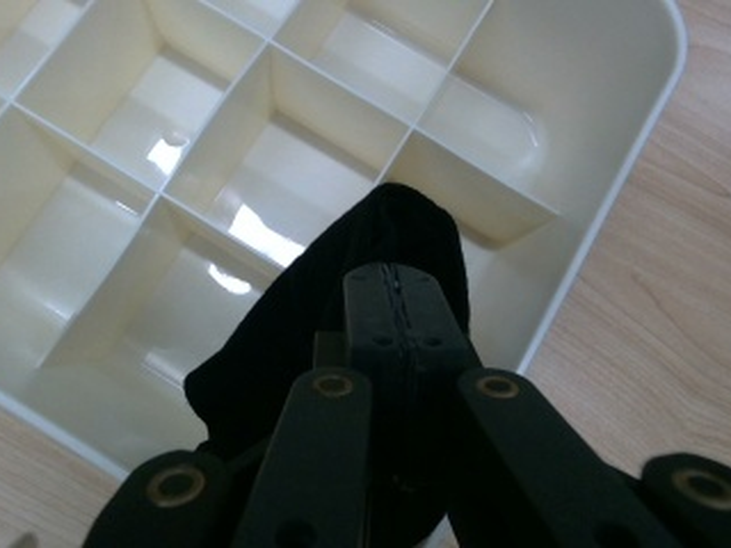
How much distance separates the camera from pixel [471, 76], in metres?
0.220m
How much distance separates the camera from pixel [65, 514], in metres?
0.181m
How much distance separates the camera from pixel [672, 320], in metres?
0.219m
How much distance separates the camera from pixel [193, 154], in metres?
0.161m
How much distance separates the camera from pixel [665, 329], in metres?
0.218m
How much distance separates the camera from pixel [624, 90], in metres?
0.169m
